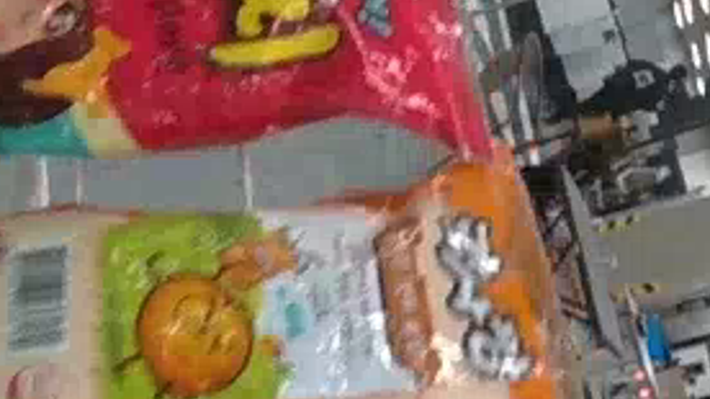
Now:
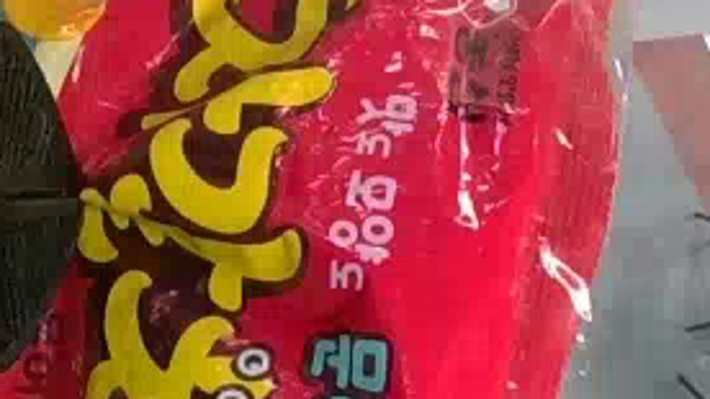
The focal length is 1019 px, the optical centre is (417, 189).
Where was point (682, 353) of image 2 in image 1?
hidden
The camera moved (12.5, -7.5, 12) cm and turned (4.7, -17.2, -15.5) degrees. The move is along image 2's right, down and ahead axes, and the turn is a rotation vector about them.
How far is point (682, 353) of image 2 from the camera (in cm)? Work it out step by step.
Match in image 1: hidden, so can't triangulate
Estimated depth ≈ 422.9 cm
